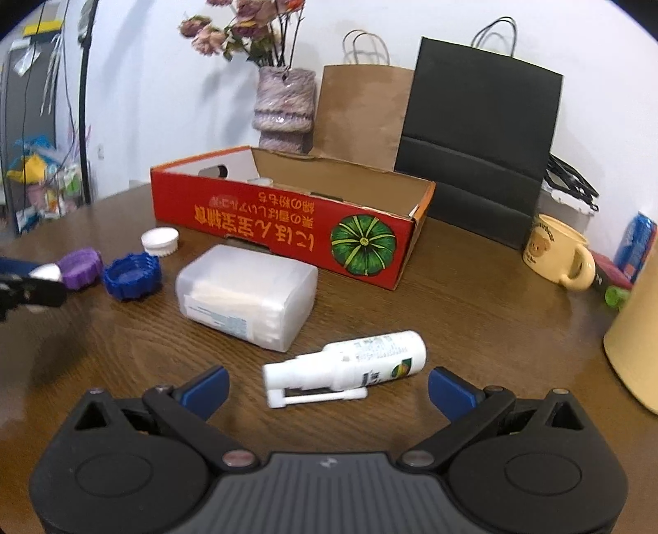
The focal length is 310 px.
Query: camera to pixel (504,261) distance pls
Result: 0.387 m.
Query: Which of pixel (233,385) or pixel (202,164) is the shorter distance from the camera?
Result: Pixel (233,385).
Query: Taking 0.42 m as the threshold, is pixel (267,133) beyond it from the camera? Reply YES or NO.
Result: YES.
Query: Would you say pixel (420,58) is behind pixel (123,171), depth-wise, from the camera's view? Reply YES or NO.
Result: NO.
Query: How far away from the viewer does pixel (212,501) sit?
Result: 0.041 m.
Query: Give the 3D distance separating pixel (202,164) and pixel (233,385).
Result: 0.356 m.
